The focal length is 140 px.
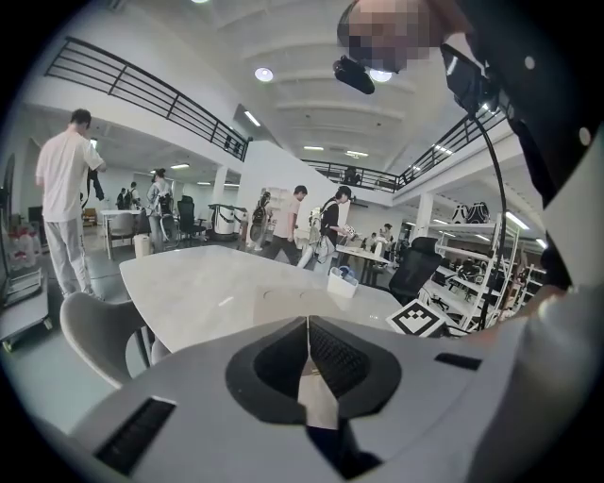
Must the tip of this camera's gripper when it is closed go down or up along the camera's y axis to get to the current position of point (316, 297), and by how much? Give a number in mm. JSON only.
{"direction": "down", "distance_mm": 121}

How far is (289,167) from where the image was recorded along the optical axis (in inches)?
166.85

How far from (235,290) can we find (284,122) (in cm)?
832.7

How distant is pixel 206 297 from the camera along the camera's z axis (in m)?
0.384

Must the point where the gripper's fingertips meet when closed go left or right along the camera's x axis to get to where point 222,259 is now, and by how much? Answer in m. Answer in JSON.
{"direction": "left", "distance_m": 0.454}

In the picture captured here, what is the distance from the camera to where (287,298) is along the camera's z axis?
1.326ft

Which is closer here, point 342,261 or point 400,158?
point 342,261

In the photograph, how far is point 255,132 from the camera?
6.208 m

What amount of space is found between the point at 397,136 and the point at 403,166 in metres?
1.981

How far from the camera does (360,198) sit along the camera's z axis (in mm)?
5036

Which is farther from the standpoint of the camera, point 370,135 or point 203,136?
point 370,135

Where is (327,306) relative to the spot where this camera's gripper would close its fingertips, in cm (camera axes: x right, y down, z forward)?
(5.7, 13.5, 29.1)

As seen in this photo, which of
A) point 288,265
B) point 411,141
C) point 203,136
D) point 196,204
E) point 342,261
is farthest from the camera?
point 196,204

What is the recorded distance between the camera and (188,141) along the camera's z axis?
8.043 feet

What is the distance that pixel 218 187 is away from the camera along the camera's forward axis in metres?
3.928

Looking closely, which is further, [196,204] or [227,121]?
[196,204]

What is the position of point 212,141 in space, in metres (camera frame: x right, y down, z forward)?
(-2.747, -3.015, 3.251)

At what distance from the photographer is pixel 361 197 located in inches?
197.68

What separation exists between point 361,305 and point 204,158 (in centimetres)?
497.0

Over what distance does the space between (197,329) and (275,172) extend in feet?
15.898

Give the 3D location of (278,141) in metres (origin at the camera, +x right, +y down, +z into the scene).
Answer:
(-1.370, -5.304, 6.373)

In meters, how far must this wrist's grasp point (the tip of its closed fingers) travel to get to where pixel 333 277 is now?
0.483

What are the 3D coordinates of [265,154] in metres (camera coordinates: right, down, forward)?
(-1.365, -3.069, 4.334)

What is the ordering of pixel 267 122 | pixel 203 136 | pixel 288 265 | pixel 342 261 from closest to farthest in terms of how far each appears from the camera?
pixel 288 265
pixel 342 261
pixel 203 136
pixel 267 122

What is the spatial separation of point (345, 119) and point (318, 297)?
7.307 m

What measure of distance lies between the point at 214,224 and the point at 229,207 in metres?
0.647

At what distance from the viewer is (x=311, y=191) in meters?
4.233
